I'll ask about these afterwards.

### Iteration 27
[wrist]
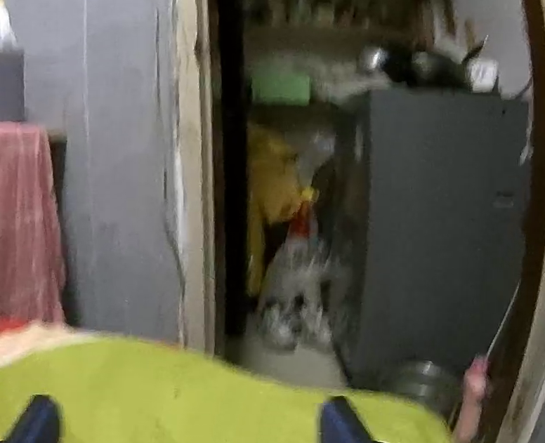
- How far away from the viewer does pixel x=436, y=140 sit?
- 40.8in
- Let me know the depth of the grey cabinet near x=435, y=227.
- 42.2in
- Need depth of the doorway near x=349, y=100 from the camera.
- 49.1in
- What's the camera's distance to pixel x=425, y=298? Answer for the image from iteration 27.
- 43.3in

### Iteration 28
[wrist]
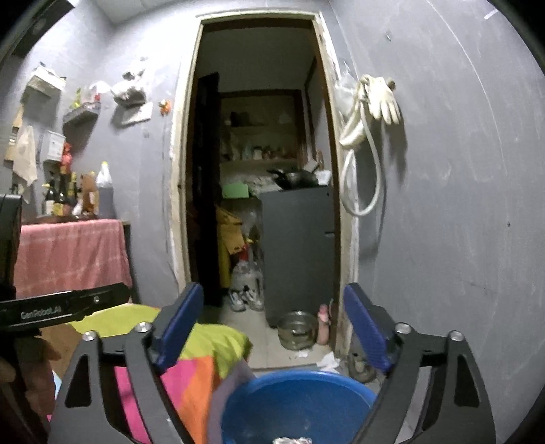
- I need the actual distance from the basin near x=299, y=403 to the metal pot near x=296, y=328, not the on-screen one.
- 27.8in
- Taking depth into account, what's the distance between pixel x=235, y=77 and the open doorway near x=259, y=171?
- 40.5in
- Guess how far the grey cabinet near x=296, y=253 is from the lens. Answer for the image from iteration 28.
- 47.0in
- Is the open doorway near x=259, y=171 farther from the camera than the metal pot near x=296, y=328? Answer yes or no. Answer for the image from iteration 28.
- Yes
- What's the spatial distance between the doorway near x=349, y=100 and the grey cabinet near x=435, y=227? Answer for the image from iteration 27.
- 17.6in
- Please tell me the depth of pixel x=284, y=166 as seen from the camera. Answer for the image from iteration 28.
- 81.5in
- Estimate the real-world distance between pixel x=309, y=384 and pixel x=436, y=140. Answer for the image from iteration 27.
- 31.3in
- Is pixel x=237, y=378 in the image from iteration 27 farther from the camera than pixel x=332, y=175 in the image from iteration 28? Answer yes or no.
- No
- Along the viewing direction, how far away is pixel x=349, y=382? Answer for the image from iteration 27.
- 47.4in
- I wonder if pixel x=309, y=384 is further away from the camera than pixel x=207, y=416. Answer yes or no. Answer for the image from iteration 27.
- Yes
